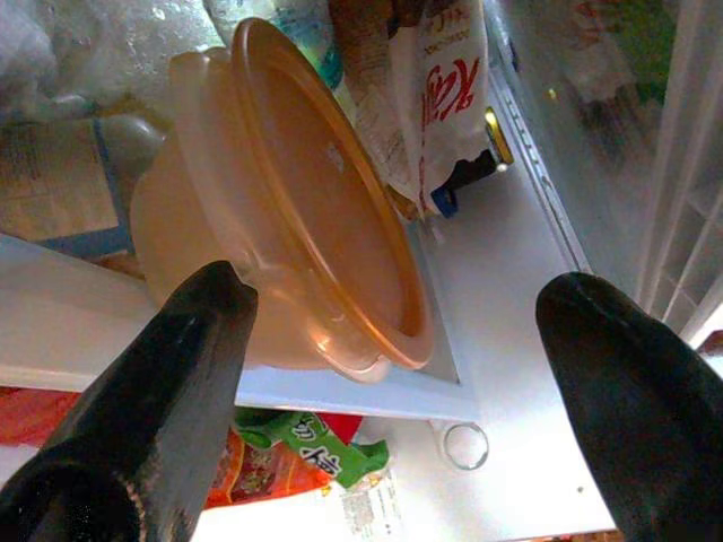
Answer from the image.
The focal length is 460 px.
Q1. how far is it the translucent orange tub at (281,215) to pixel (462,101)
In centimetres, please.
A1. 29.4 centimetres

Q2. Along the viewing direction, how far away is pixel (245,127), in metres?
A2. 0.104 metres

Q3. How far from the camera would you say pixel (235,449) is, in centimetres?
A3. 41.3 centimetres

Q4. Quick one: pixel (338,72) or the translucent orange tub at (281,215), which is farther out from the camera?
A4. pixel (338,72)

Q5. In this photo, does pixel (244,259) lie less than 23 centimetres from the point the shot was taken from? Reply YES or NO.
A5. YES

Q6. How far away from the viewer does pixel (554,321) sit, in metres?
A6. 0.093 metres

